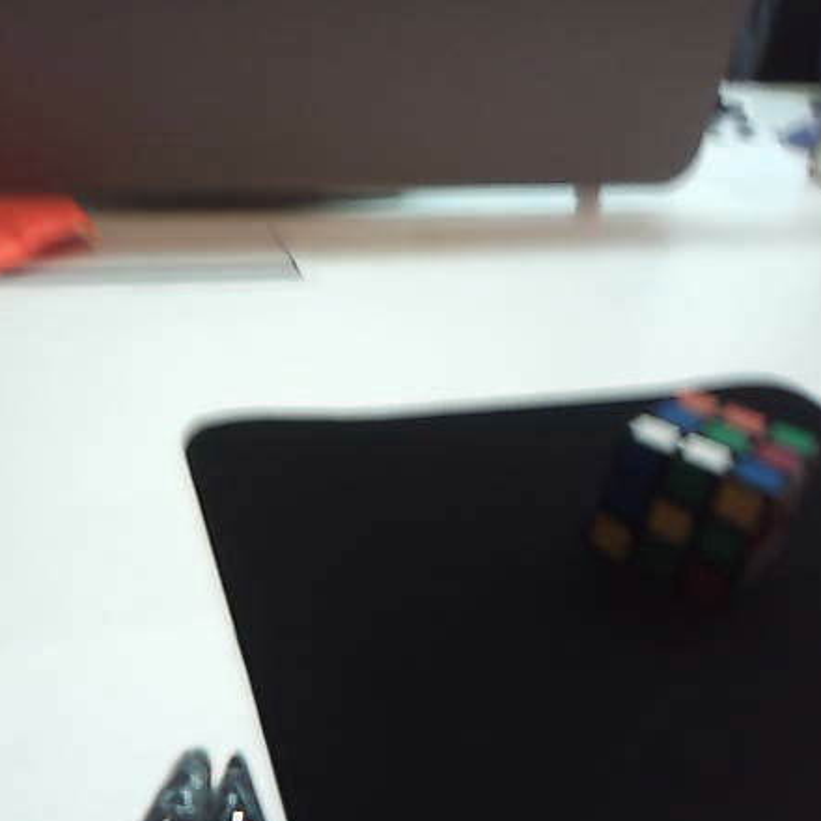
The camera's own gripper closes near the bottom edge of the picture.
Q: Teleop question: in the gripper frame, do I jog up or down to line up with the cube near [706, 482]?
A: down
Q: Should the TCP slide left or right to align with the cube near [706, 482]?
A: right
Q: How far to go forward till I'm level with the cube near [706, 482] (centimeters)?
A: 20.5 centimeters
